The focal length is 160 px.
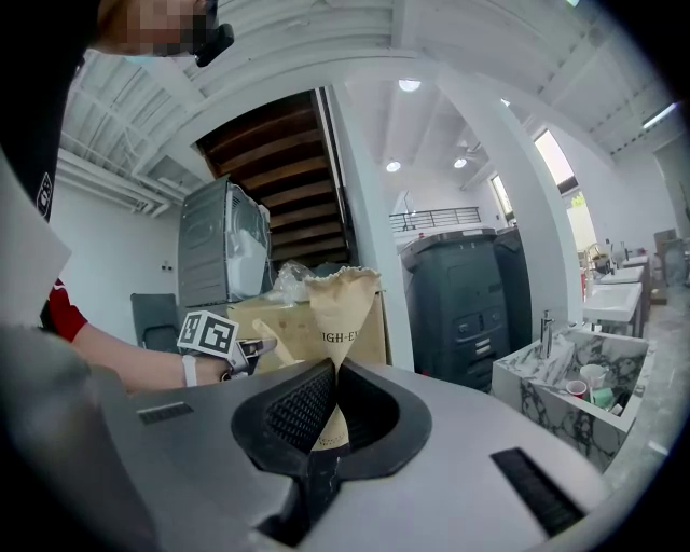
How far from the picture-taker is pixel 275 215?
6.284ft

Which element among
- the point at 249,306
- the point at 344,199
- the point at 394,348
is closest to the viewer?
the point at 249,306

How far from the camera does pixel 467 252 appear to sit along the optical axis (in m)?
0.733

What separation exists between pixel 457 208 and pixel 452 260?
3255mm

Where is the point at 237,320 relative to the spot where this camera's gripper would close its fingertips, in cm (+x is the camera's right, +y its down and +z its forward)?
(-35.5, 10.0, 38.5)

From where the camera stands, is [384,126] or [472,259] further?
[384,126]

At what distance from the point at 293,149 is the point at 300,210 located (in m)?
0.730

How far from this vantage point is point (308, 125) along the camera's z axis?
1191 millimetres

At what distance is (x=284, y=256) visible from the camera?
91.34 inches

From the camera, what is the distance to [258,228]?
1.165 m

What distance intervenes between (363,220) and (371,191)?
0.569 ft

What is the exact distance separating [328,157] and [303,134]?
34.6cm

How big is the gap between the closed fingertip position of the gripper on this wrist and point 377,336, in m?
0.370

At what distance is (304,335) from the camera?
1.487 ft

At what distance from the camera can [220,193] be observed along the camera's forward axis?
83.5 cm

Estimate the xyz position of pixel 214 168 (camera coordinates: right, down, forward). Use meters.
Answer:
(-1.327, -1.103, 1.226)

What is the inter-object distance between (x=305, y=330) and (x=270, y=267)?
35.67 inches

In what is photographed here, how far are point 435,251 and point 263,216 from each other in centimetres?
131.3

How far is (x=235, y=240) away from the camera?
900 mm

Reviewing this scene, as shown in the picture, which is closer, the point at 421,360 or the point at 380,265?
the point at 380,265

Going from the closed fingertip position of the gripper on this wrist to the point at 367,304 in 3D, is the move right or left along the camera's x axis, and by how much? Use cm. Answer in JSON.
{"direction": "right", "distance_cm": 2.2}

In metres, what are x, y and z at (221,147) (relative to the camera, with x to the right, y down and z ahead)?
(-1.188, -1.259, 1.113)

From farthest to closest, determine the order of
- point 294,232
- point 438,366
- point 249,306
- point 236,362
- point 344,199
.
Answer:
point 294,232, point 344,199, point 438,366, point 249,306, point 236,362

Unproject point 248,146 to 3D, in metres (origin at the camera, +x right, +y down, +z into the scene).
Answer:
(-0.944, -1.295, 1.228)

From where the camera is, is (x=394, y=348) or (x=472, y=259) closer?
(x=394, y=348)

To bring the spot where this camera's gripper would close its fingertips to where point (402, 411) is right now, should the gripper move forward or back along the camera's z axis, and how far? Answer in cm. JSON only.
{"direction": "back", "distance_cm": 5.5}

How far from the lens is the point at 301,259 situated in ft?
8.043
